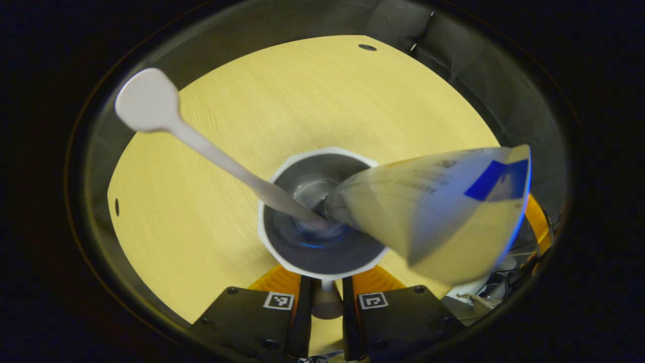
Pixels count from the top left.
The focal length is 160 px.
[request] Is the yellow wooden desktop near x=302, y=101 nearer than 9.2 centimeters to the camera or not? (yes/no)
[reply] No.
